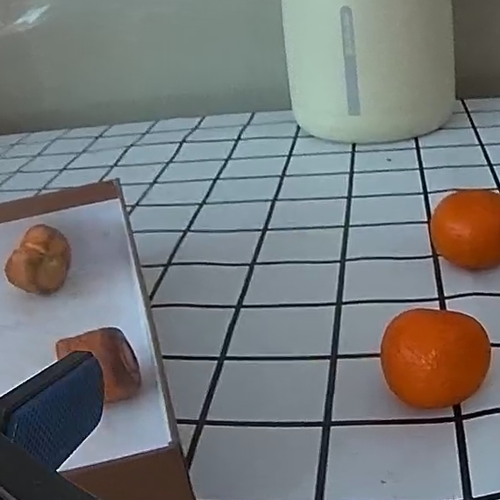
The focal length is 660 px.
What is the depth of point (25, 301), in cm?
31.3
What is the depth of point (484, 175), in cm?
41.6
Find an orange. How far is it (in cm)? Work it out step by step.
Location: (435, 355)
Opposite edges: (381, 358), (490, 358)
Span in the image = 490 - 381 = 109 px
Physical span ≈ 3.8 cm
Distance = focal length * physical span / span in the image = 660 * 3.8 / 109 = 23.0 cm
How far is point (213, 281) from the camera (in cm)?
32.7
